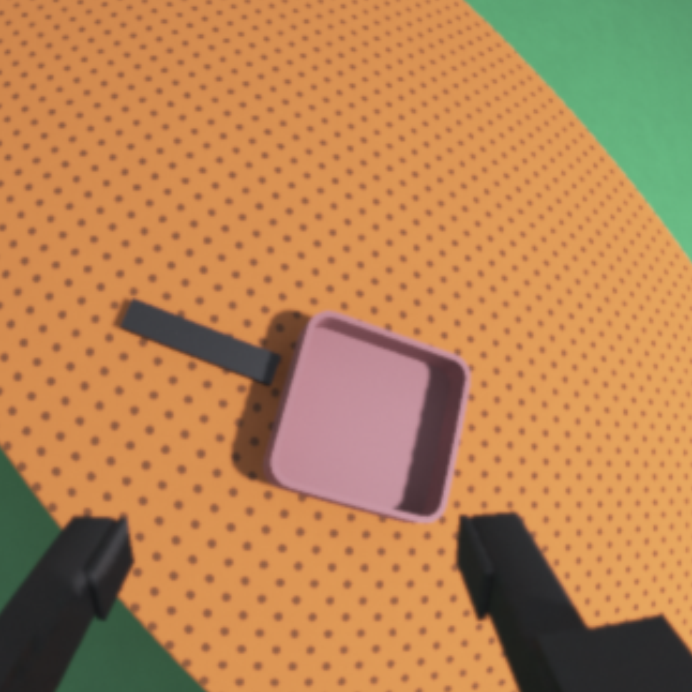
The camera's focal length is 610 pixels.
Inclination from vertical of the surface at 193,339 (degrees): 89
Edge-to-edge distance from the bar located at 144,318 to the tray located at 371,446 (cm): 1
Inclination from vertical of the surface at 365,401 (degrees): 90
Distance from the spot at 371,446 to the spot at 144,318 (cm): 19
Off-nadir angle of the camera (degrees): 24
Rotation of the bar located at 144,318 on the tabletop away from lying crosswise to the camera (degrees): 17
